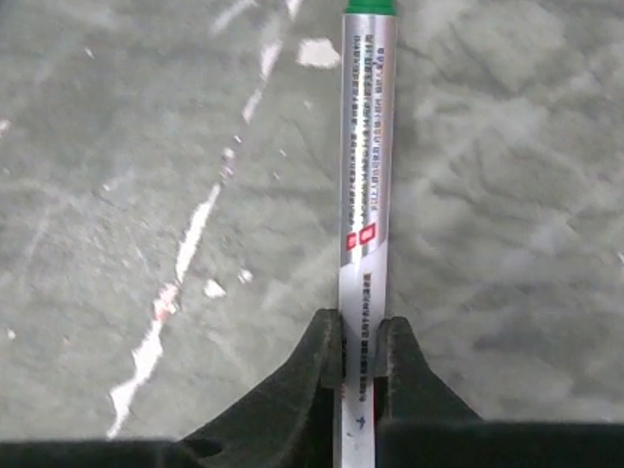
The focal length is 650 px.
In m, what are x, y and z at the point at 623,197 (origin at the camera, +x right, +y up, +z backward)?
(0.072, 0.009, -0.142)

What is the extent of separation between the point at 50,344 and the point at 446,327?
98 mm

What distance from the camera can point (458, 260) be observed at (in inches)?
5.92

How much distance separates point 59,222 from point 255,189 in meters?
0.047

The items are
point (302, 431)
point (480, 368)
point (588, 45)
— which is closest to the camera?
point (302, 431)

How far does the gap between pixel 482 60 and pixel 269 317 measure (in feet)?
0.253

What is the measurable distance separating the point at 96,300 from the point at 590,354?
121 millimetres

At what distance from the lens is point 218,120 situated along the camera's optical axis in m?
0.149

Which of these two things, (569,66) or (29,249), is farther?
(29,249)

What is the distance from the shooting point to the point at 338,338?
12.6 centimetres

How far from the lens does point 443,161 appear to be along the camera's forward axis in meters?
0.145

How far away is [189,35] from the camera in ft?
0.477

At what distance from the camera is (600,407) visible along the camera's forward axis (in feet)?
0.510

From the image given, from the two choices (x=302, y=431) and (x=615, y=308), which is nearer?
(x=302, y=431)

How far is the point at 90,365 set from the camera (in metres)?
0.169

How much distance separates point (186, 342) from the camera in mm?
164

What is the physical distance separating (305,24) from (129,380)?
0.096m

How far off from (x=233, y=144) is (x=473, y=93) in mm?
55

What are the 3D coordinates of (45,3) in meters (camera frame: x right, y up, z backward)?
(-0.056, 0.049, -0.148)

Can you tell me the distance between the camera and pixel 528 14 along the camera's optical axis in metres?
0.135

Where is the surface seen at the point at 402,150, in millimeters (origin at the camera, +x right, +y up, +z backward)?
(21, 19, -146)

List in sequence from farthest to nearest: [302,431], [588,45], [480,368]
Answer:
[480,368], [588,45], [302,431]
